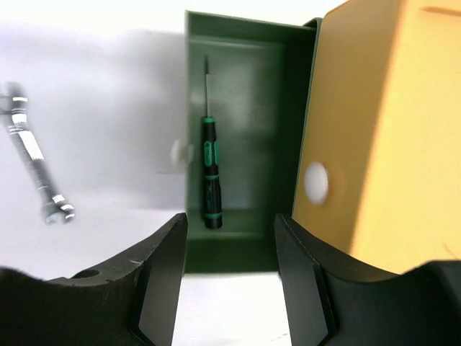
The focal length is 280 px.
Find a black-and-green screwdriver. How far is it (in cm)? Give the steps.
Position in the image: (212, 191)
Edge pixels: (204, 57), (213, 228)
Apparent size = √((213 − 204)² + (228 − 57)²) = 171 px
Actual size ≈ 14.7 cm
Distance = focal length × actual size ÷ apparent size = 280 × 14.7 ÷ 171 = 24.1 cm
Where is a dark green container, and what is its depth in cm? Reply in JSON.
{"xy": [261, 61], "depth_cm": 24.1}
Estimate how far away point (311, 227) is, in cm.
17.8
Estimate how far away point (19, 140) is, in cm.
29.1
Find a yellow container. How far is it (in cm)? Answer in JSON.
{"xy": [383, 130], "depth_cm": 12.4}
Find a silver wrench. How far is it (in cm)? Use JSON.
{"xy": [55, 205], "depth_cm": 31.6}
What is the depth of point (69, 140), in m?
0.300
